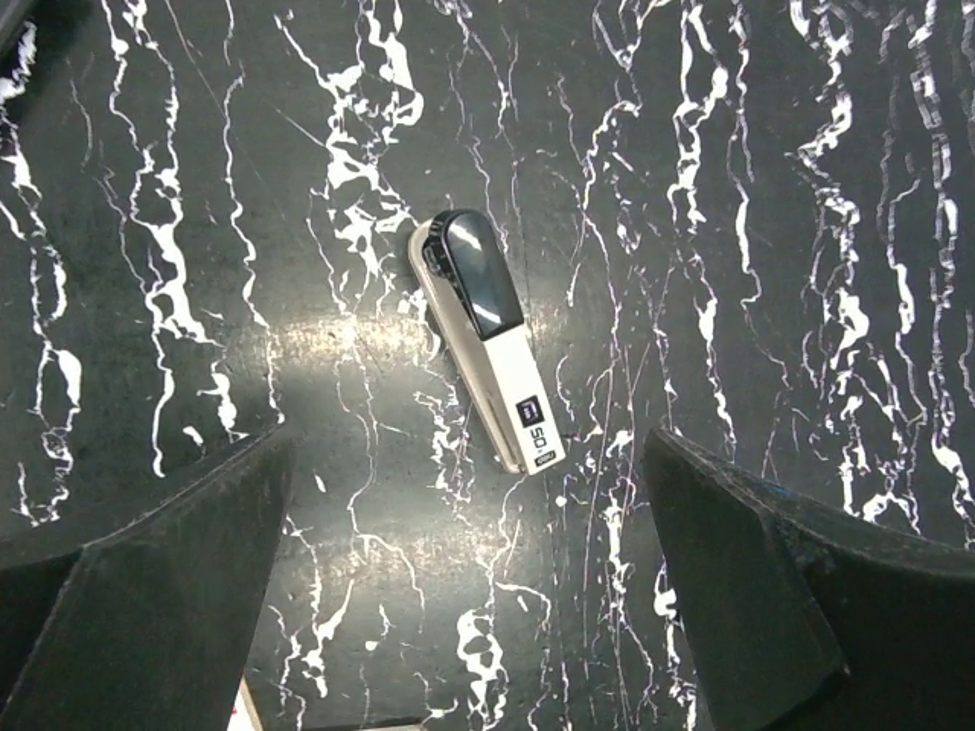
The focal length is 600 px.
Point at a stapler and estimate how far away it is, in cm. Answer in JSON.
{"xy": [459, 265], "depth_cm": 28.7}
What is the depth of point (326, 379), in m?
0.33
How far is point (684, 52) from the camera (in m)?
0.39
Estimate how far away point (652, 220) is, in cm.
38.5
